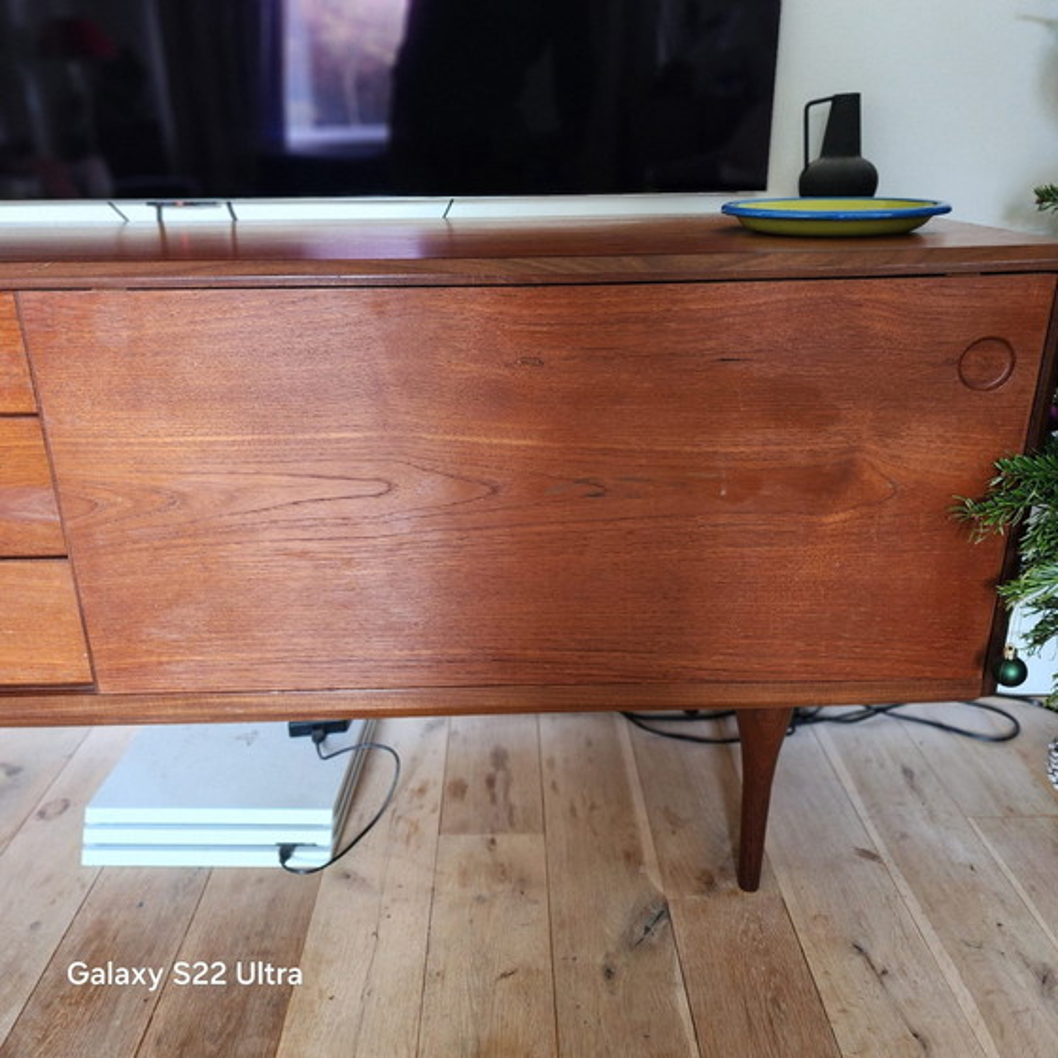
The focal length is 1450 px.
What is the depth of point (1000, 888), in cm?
156.0
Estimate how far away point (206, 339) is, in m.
1.262
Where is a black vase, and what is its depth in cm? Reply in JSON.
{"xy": [837, 153], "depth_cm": 158.1}
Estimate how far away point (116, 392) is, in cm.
127.7
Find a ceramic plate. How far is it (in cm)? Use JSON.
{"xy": [836, 214], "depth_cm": 132.4}
